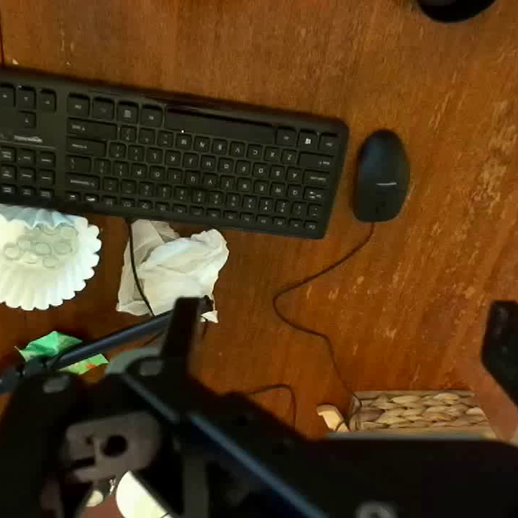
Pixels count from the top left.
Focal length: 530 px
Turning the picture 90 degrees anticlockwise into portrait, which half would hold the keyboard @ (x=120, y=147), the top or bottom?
Bottom.
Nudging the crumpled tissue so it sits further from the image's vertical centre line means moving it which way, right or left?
Left.
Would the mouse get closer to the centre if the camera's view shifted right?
Yes.
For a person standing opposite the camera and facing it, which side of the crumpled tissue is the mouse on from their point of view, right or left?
Left.
